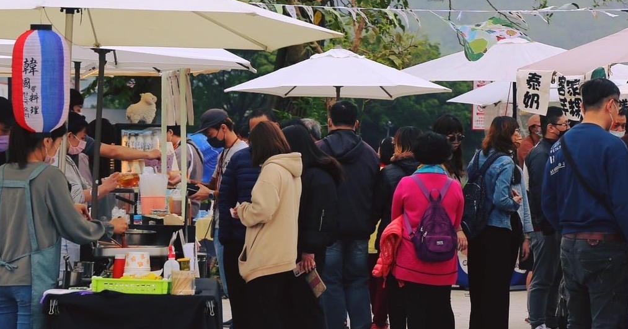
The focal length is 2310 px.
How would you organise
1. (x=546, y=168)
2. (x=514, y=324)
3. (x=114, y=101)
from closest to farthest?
(x=546, y=168) → (x=514, y=324) → (x=114, y=101)

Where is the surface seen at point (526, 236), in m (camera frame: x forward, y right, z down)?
(19.30, 1.78, 0.61)

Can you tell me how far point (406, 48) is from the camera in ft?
109

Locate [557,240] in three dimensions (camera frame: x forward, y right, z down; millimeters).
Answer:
(19013, 2009, 629)

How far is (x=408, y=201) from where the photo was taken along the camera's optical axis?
55.7 ft

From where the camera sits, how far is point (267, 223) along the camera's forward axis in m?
15.3

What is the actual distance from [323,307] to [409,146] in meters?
1.65

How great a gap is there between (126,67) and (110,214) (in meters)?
4.06

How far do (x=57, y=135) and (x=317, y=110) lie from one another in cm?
2637

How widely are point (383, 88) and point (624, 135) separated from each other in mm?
6477

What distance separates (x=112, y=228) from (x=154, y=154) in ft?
18.0

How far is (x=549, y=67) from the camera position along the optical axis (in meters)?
19.5

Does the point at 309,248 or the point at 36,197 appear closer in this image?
the point at 36,197

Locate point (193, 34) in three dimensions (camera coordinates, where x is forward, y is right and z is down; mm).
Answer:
(14378, -747, -809)

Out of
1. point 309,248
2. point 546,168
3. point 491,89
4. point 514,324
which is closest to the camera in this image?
point 546,168

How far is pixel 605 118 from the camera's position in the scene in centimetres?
1298

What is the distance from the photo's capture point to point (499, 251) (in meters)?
18.7

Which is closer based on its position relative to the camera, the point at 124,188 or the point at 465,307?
the point at 124,188

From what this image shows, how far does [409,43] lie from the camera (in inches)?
1327

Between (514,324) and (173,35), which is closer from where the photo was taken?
(173,35)

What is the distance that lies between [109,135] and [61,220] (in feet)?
29.1

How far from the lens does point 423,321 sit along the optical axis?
17316 mm

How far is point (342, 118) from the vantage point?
18235 millimetres
